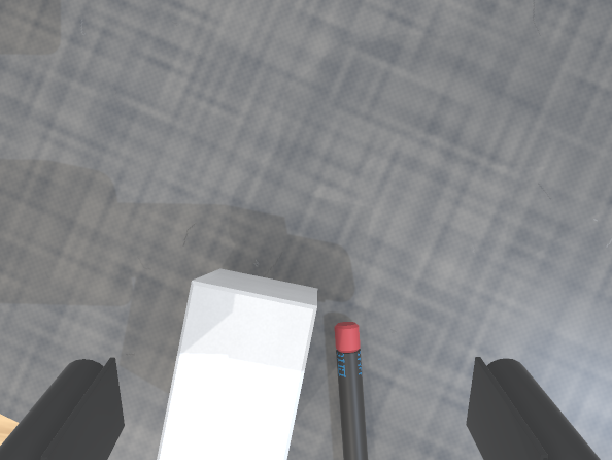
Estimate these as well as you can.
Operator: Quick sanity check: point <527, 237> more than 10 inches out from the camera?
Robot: no
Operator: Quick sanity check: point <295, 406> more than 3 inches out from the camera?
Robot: yes
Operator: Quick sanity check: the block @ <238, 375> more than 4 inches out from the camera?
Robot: yes
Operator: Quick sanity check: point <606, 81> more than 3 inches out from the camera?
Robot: yes
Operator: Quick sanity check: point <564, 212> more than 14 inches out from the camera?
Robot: no
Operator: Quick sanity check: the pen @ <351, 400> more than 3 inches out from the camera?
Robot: yes
